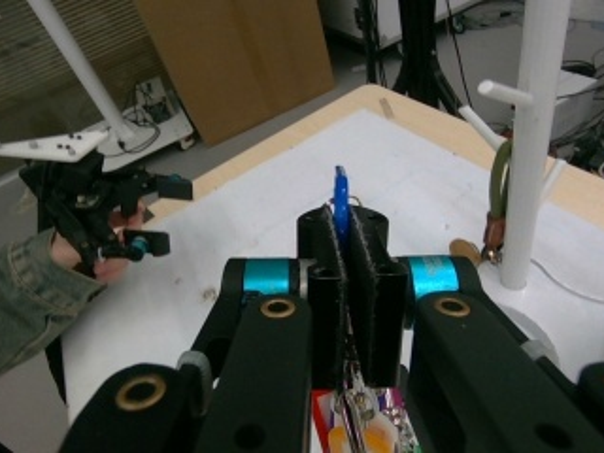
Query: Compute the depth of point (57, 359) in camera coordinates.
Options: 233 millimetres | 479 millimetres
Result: 479 millimetres
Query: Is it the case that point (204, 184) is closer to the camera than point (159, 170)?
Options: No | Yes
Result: Yes
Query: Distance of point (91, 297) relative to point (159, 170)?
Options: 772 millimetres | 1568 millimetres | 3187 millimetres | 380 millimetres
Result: 1568 millimetres
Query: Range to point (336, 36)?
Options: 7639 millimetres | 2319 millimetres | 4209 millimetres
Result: 2319 millimetres
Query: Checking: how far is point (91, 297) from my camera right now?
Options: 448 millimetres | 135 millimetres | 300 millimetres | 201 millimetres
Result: 448 millimetres
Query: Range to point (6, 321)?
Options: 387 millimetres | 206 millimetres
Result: 387 millimetres
